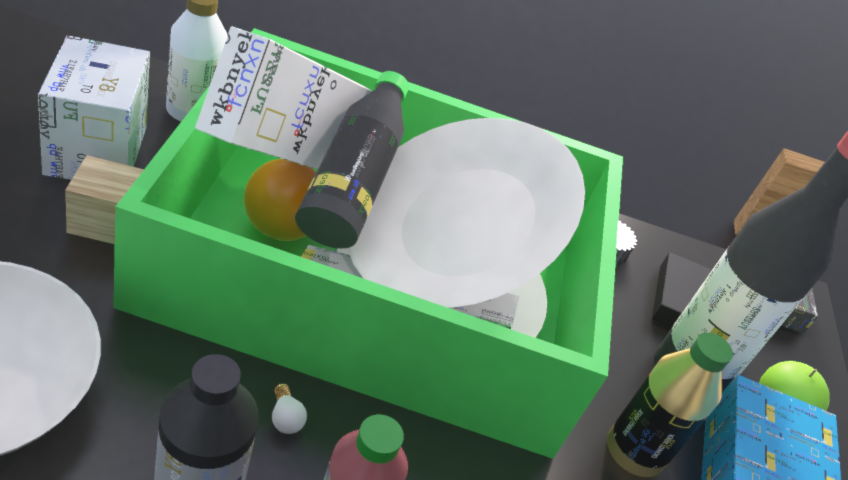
Of pixel (169, 251) and the bottle at (193, 55), the more remote from the camera is the bottle at (193, 55).
The estimated depth of the plate at (471, 212) from the camera is 77.6 cm.
Comparing pixel (38, 396) and the box at (92, 105), the more distant object is the box at (92, 105).
From the viewpoint of this photo, pixel (120, 473) is 64.1 cm away.
When pixel (198, 214) and pixel (241, 478) are compared by distance to the camera, the closer is pixel (241, 478).
From the viewpoint of this photo, pixel (221, 450) is 55.6 cm away.
